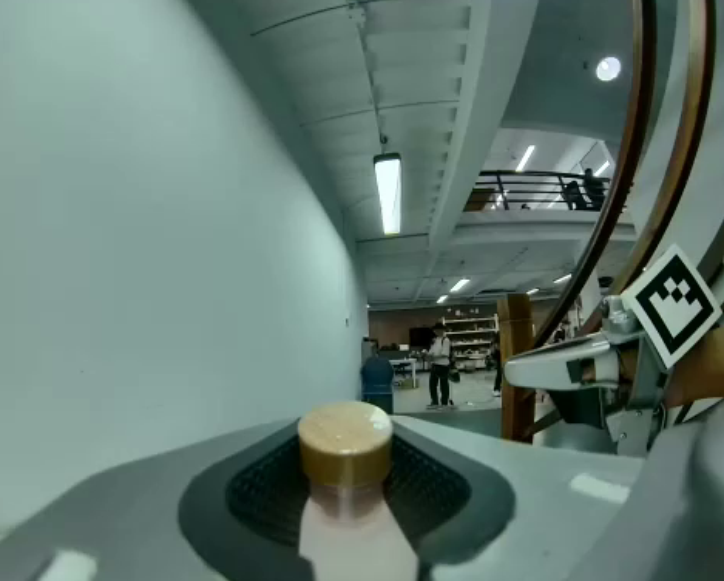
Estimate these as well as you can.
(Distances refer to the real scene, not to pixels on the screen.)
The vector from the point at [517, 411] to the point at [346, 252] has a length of 2.07 m.
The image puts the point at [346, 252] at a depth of 2.51 m.
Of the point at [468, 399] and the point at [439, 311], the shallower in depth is the point at [468, 399].
